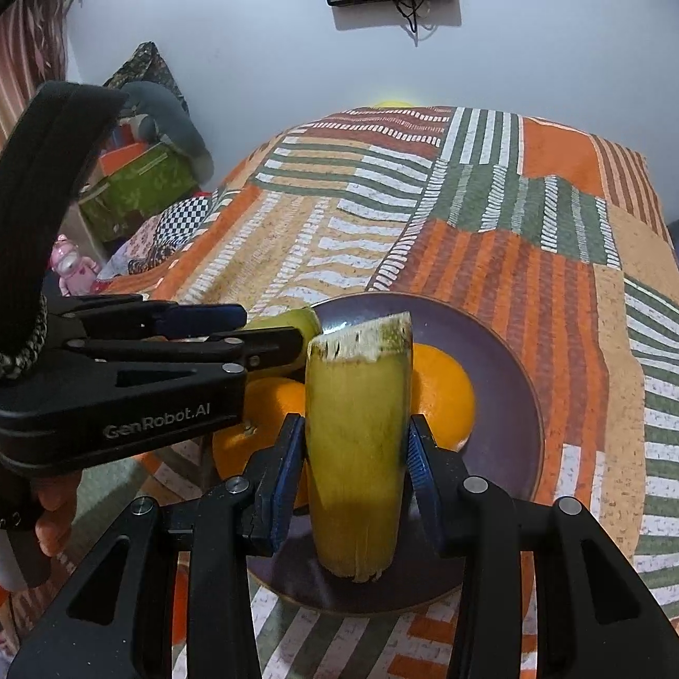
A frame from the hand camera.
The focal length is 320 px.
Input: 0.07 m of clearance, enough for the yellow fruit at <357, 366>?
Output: yes
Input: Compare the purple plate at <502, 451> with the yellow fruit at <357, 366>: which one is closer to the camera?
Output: yellow fruit
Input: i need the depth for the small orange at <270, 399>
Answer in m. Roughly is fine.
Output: 0.14
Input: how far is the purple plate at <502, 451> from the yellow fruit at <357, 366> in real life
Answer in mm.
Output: 102
